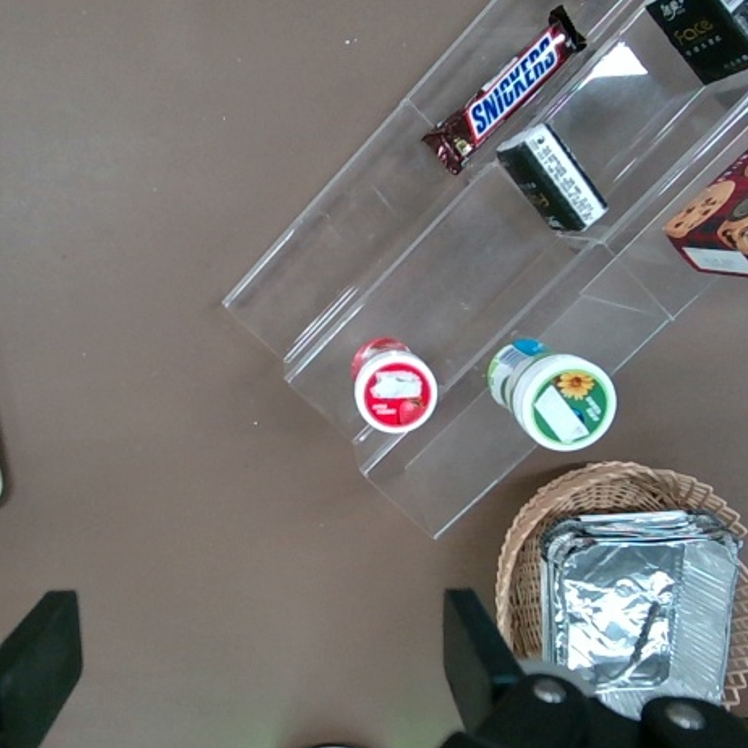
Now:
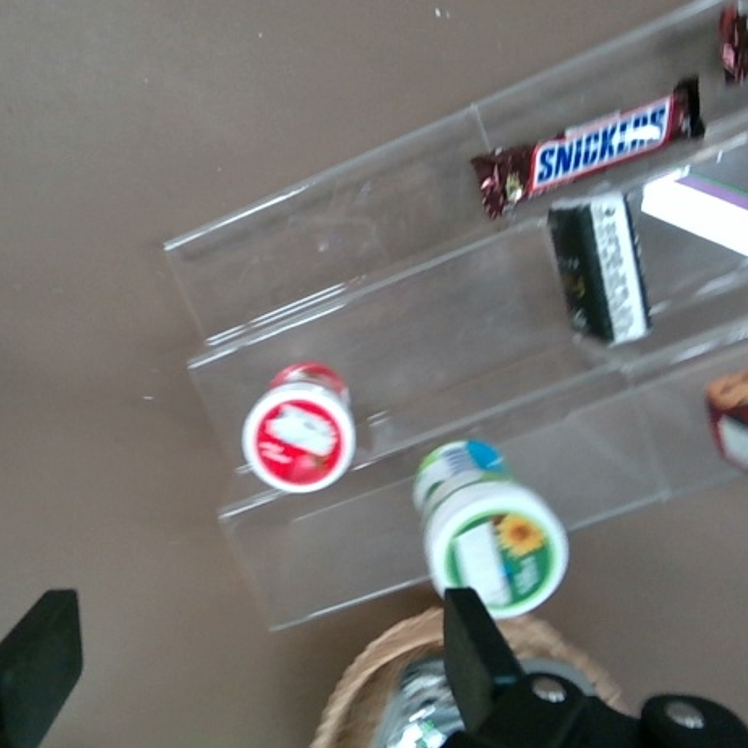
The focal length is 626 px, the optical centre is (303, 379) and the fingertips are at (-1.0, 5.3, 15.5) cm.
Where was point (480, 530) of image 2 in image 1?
[549, 392]
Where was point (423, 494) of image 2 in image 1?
[499, 391]
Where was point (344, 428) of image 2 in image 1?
[423, 371]
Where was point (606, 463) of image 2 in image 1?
[620, 314]
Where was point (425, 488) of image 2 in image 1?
[498, 386]
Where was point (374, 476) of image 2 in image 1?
[457, 400]
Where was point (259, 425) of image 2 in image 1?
[365, 394]
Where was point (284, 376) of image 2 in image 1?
[360, 357]
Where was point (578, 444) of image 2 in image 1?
[593, 309]
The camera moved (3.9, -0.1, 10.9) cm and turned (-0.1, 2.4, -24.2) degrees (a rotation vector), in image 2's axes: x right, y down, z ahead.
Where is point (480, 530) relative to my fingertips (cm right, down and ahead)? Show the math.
Match in image 1: (549, 392)
Lens distortion: small
With the camera's turn undone = (549, 392) rotated by (0.1, -2.4, 24.2) degrees = (494, 484)
Parallax in y = 484 − 530 = -46 px
Pixels from centre = 484 − 379 = 105 px
Depth = (focal length × move down − pixels from centre × move ahead) / parallax = (626 × (-0.1) − 105 × 10.9) / (-46) = (-62.6 − 1144.5) / (-46) = -1207.1 / (-46) = 26.2 cm
Right of the camera = (x − centre x) × depth / focal length = (480 − 303) × 26.2 / 626 = 7.4 cm
Down from the camera = (y − centre y) × depth / focal length = (530 − 379) × 26.2 / 626 = 6.3 cm
From the fingertips = (right, down, depth) − fingertips = (7.4, 6.3, 26.2) − (-1.0, 5.3, 15.5) = (8.4, 1.0, 10.7) cm
Would closing now pinch that exact spot? no
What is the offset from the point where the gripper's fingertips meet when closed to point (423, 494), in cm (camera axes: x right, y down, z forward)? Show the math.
Match in image 1: (499, 391)
Lens distortion: small
With the camera's turn undone = (499, 391) rotated by (0.1, -2.4, 24.2) degrees = (450, 463)
Parallax in y = 463 − 494 = -31 px
Pixels from centre = 463 − 379 = 84 px
Depth = (focal length × move down − pixels from centre × move ahead) / parallax = (626 × (-0.1) − 84 × 10.9) / (-31) = (-62.6 − 915.6) / (-31) = -978.2 / (-31) = 31.6 cm
Right of the camera = (x − centre x) × depth / focal length = (423 − 303) × 31.6 / 626 = 6.1 cm
Down from the camera = (y − centre y) × depth / focal length = (494 − 379) × 31.6 / 626 = 5.8 cm
From the fingertips = (right, down, depth) − fingertips = (6.1, 5.8, 31.6) − (-1.0, 5.3, 15.5) = (7.1, 0.5, 16.1) cm
Would closing now pinch that exact spot? no
